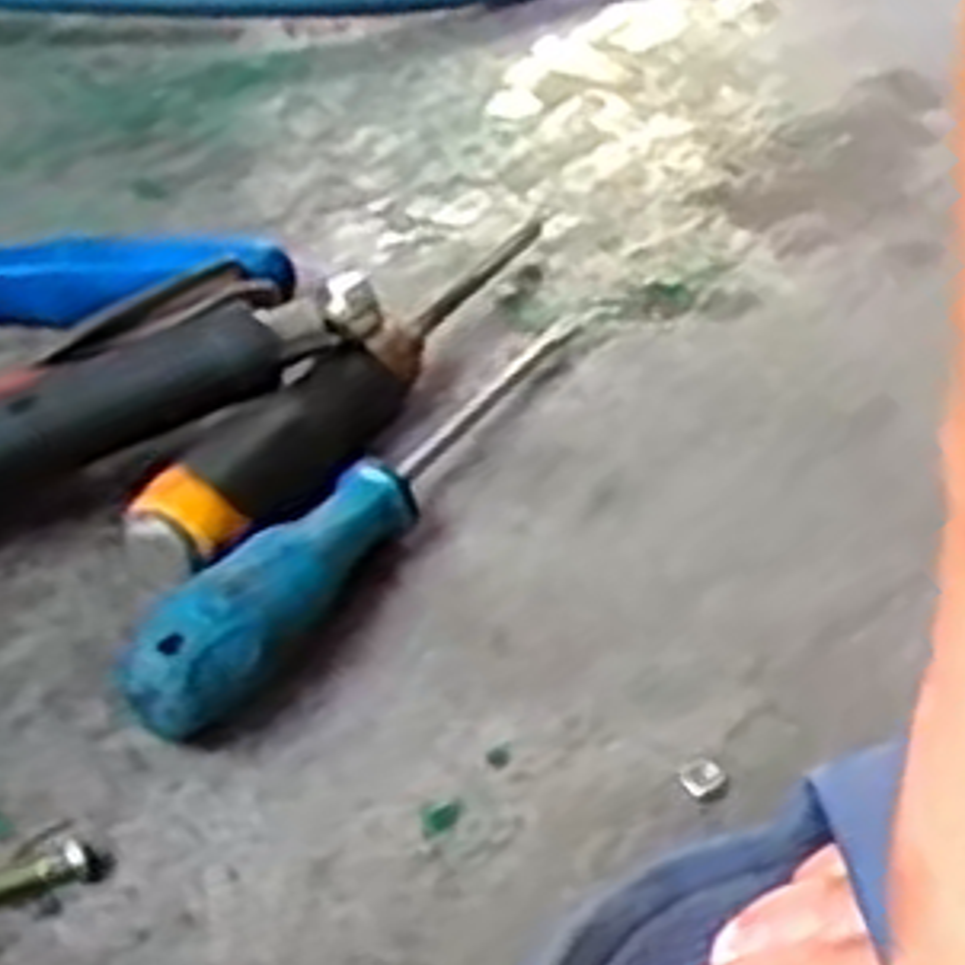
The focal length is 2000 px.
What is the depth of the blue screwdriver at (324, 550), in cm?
50.7
